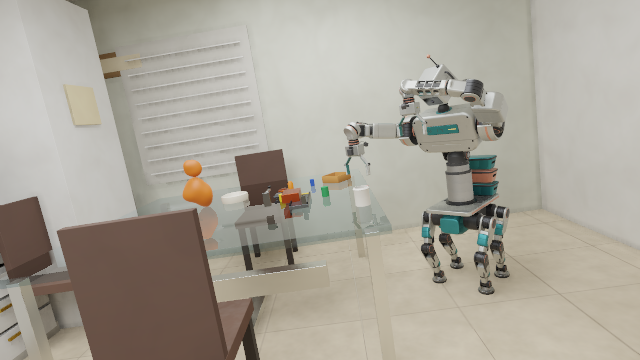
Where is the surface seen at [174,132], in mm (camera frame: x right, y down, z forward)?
(-1452, -474, 3663)

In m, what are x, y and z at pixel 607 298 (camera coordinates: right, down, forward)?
(1.629, 0.671, 2.079)

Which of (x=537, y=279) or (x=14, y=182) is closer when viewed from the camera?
(x=537, y=279)

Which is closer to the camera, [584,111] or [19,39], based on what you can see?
[19,39]

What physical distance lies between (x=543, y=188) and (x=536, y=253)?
3.814ft

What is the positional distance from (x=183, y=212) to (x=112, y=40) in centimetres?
318.6

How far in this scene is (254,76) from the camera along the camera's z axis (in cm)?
355.5

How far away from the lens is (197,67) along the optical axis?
355.3cm

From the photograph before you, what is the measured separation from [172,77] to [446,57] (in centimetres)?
265.1

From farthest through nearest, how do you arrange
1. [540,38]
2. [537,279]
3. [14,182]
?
[540,38] > [14,182] > [537,279]

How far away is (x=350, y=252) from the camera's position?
11.091 feet

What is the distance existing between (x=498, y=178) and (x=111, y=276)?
3.521m

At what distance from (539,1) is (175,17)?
334.1 cm

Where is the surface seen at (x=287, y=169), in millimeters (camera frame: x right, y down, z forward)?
(-330, -106, 3721)

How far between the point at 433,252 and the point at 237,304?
1419mm

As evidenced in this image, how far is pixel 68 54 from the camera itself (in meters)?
2.802

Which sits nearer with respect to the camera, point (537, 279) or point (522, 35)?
point (537, 279)

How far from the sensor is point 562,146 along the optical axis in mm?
3252

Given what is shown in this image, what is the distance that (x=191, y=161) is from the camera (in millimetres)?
2446

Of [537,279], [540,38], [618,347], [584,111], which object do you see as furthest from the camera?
[540,38]

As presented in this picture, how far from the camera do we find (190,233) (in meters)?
1.194

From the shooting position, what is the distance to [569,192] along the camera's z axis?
10.667 feet

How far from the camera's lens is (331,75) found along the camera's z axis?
355.7 cm
